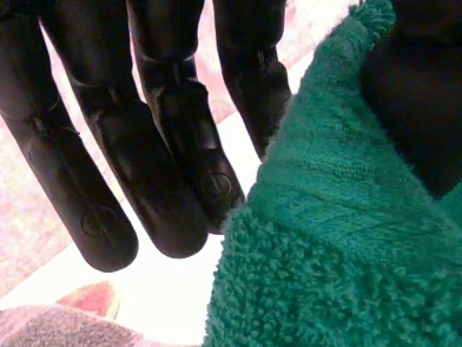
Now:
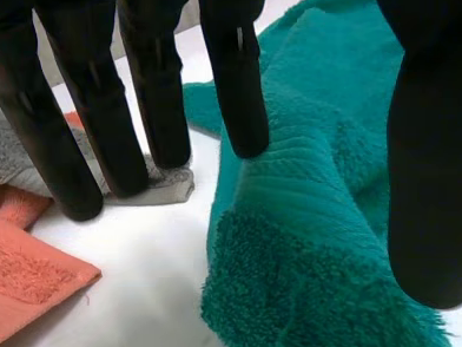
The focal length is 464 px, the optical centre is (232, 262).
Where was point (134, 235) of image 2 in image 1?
out of view
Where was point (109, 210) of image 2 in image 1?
out of view
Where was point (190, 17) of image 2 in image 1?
hidden
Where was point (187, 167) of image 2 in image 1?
out of view
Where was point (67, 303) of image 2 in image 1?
out of view
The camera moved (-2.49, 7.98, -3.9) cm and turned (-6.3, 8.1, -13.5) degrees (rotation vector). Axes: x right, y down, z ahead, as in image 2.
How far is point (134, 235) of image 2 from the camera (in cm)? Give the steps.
In image 1: out of view, so can't triangulate
Estimated depth ≈ 28.0 cm
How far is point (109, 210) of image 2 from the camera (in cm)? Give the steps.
In image 1: out of view, so can't triangulate
Estimated depth ≈ 30.8 cm
